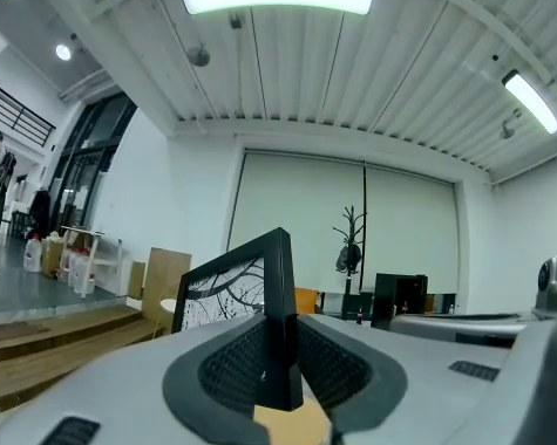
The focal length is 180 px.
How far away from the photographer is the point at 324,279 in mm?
2114

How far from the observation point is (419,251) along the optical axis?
6.977 ft

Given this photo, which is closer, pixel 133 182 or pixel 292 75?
pixel 292 75

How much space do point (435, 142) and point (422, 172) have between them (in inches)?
20.30

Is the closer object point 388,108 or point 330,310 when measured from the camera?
point 388,108

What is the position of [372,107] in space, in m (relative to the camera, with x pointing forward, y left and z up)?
(1.834, -1.146, 1.440)

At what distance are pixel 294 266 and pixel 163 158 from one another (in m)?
2.53

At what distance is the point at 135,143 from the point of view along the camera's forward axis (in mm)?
2536

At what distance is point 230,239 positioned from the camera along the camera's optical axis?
2276 mm

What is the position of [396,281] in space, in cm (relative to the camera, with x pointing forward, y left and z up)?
(153.8, -119.6, -59.1)

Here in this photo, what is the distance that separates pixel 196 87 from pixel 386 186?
2916 millimetres

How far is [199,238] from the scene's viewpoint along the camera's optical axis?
2.11 metres

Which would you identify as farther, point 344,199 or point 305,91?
point 344,199

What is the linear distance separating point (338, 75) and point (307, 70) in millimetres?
325

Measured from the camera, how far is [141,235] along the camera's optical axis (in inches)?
84.35

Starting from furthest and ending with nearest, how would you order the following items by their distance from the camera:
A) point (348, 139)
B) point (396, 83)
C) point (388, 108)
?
point (348, 139), point (388, 108), point (396, 83)

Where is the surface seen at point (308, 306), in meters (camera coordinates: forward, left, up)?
(1.751, -0.322, -0.889)

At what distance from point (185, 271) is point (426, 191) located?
3.68 metres

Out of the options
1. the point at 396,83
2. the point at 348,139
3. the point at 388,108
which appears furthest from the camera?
the point at 348,139

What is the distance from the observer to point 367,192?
2.36 metres

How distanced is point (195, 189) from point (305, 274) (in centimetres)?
183.8

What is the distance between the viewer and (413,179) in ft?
7.82

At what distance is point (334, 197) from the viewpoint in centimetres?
236.0
